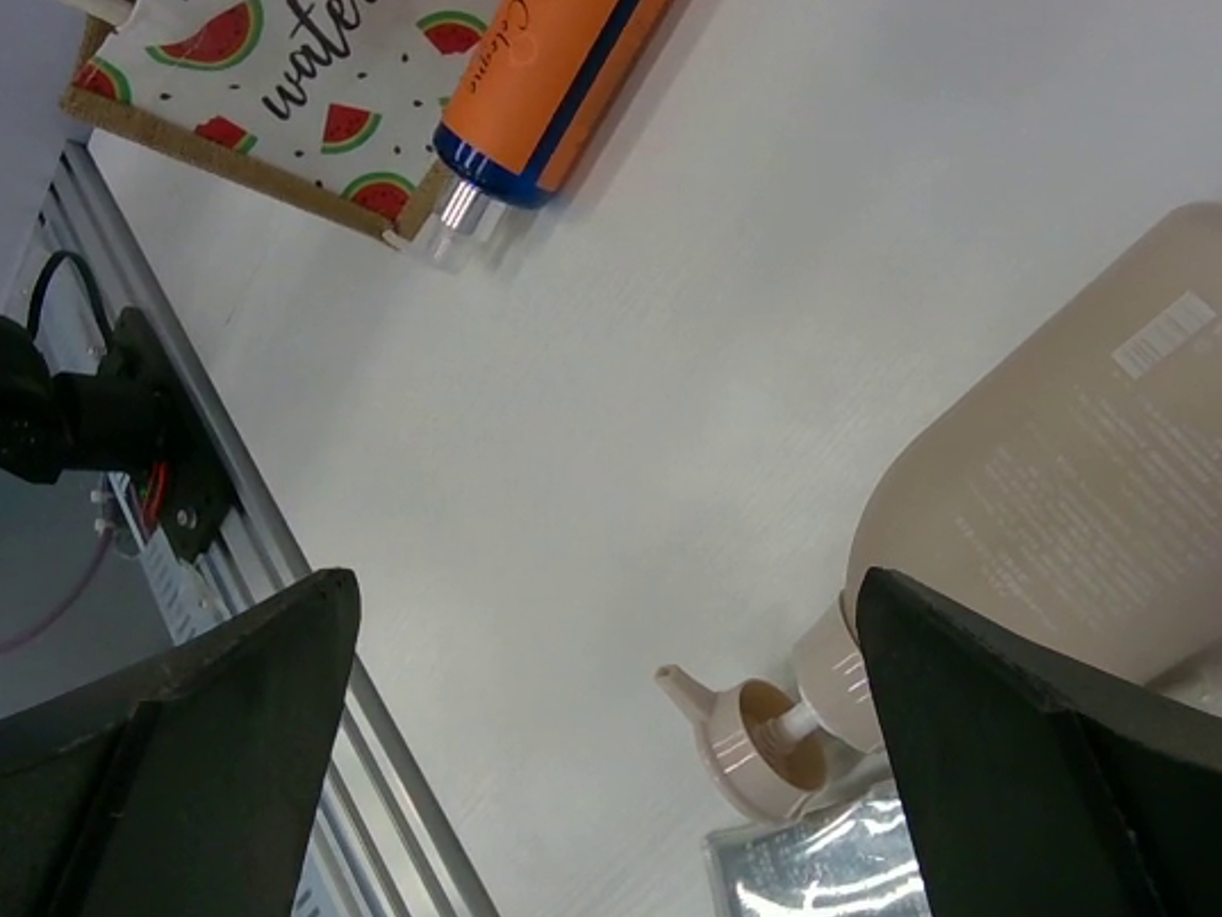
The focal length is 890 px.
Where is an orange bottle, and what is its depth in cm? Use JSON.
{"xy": [572, 44], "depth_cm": 34.8}
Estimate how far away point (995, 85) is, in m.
0.29
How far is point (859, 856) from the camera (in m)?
0.28
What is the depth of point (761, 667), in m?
0.33
